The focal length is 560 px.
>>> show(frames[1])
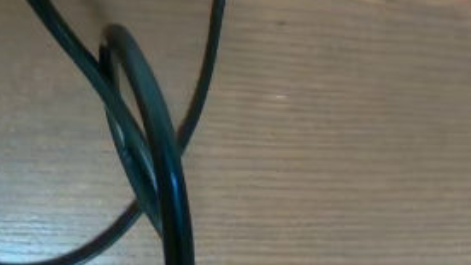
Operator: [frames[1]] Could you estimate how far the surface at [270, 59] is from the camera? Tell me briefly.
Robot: 27.2 cm or so.
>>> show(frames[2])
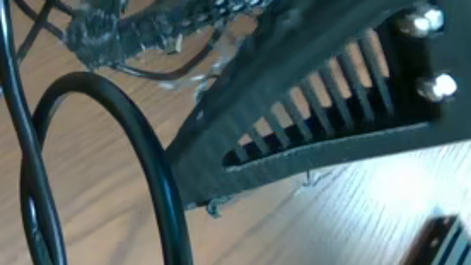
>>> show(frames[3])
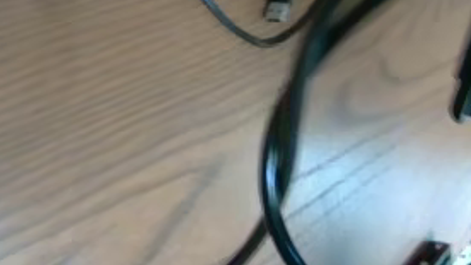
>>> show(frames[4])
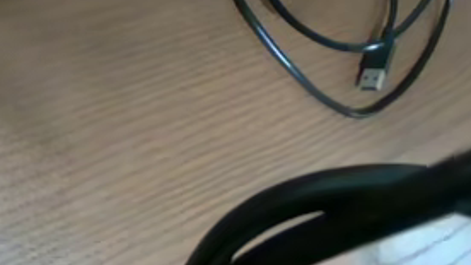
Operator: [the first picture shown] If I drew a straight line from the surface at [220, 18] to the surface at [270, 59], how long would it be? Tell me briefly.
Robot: Around 3.2 cm.
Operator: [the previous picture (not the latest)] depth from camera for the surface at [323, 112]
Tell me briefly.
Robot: The depth is 42.5 cm.
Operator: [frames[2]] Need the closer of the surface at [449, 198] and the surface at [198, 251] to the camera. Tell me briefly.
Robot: The surface at [198, 251] is nearer the lens.
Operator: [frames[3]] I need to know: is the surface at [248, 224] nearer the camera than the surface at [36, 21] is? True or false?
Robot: False
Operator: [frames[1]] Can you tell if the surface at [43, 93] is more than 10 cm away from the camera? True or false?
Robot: True
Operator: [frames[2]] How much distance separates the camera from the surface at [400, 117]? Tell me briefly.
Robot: Approximately 12.6 cm.
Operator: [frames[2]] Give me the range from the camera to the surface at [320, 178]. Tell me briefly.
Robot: It's 46.6 cm away.
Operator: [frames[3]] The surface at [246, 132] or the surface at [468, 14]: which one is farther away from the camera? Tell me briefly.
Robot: That's the surface at [468, 14].
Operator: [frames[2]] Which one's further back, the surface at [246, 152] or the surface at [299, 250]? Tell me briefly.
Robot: The more distant is the surface at [299, 250].
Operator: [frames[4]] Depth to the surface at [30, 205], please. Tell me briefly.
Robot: Roughly 21.0 cm.
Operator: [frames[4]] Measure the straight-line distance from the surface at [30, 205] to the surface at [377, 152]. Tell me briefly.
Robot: ~21.9 cm
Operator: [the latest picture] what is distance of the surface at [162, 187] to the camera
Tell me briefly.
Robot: It's about 25.0 cm away.
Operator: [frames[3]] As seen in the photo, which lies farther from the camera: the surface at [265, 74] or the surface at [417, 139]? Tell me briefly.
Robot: The surface at [417, 139], it's more distant.
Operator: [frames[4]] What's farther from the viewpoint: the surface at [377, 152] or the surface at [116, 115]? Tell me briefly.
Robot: The surface at [377, 152] is farther.
